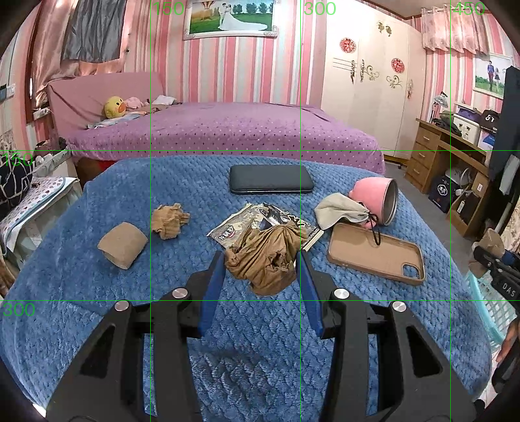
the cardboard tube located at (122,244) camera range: 199 millimeters
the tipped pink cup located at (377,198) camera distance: 264 millimeters
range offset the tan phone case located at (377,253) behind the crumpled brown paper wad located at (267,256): 119 millimeters
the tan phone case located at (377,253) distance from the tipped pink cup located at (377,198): 83 millimeters
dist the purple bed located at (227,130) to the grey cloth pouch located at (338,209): 807 millimeters
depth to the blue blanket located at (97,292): 156 millimeters
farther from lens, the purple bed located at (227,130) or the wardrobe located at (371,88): The wardrobe
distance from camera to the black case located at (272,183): 355 millimeters
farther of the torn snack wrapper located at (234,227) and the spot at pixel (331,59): The spot at pixel (331,59)
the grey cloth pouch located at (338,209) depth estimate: 288 millimeters
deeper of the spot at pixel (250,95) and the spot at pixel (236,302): The spot at pixel (250,95)
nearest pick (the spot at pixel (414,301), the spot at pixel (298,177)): The spot at pixel (414,301)
